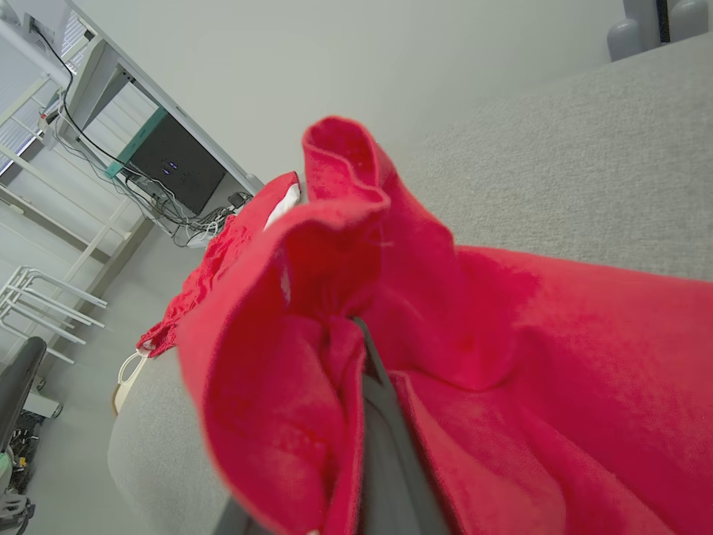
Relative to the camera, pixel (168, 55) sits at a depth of 0.90 m.
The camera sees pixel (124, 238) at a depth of 2.96 m.
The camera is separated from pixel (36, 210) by 2.55 m.
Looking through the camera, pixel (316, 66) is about 0.78 m away.
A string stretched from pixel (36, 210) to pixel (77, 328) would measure 0.93 m.
